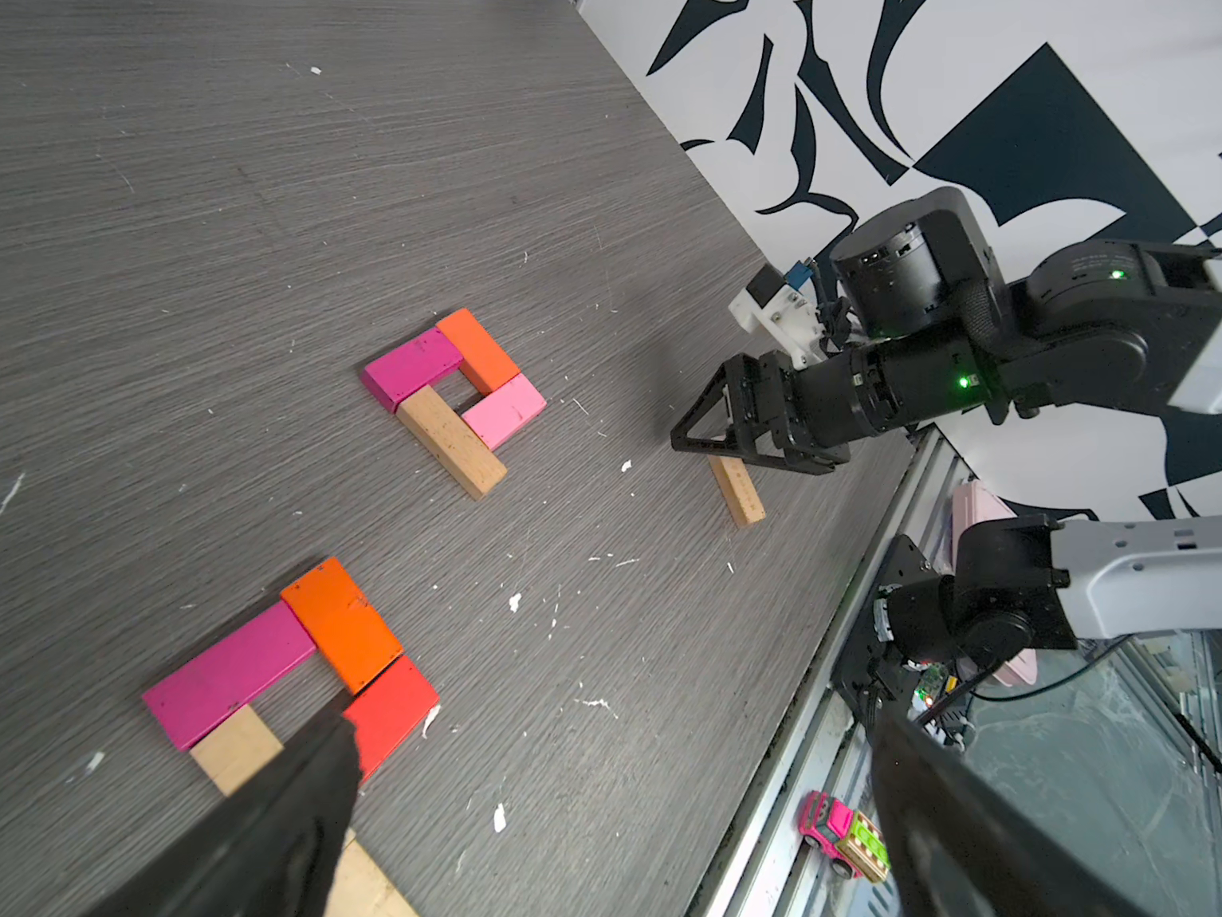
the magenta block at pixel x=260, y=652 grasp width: 1.1 in
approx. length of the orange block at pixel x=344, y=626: 2.4 in
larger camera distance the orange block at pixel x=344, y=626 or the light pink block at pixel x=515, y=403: the light pink block
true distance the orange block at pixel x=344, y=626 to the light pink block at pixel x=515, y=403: 6.8 in
